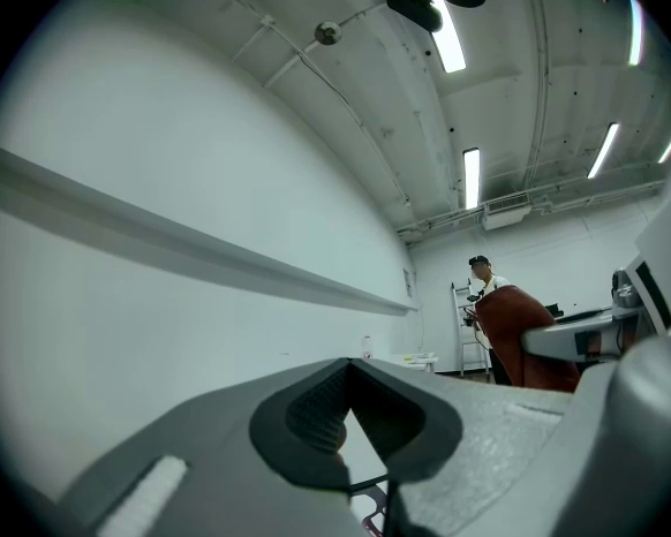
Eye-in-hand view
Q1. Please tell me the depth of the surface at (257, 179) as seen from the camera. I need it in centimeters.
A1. 90 centimeters

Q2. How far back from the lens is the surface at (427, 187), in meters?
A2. 2.49 meters

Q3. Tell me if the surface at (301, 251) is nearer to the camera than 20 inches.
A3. no

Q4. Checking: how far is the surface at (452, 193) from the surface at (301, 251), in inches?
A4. 106 inches

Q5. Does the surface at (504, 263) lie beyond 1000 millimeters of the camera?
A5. yes

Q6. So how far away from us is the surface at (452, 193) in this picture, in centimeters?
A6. 233 centimeters

